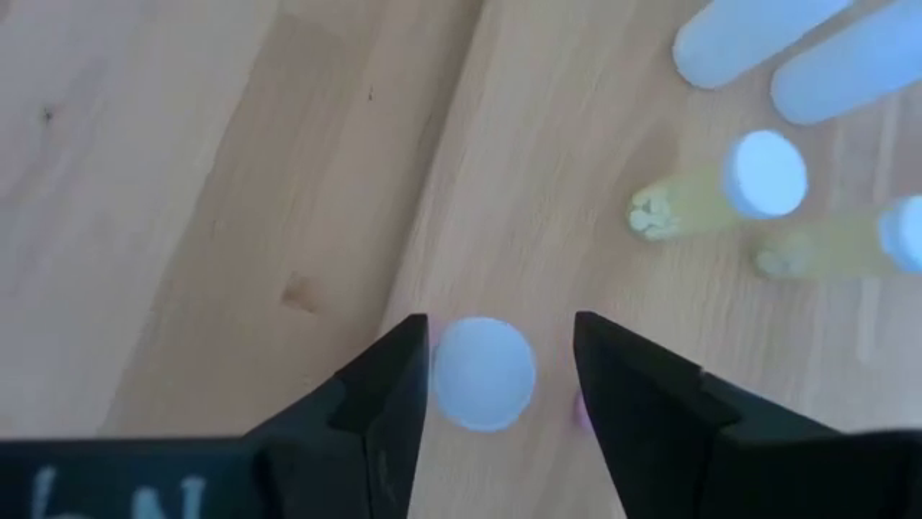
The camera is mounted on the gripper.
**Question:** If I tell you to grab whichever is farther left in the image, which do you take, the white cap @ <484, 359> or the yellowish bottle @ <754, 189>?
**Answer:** The white cap

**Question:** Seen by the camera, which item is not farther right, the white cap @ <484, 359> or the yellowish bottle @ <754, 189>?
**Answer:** The white cap

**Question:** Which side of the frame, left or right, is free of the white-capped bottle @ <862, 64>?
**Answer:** Left

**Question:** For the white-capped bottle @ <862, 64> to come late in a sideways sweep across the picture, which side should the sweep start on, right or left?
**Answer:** Left

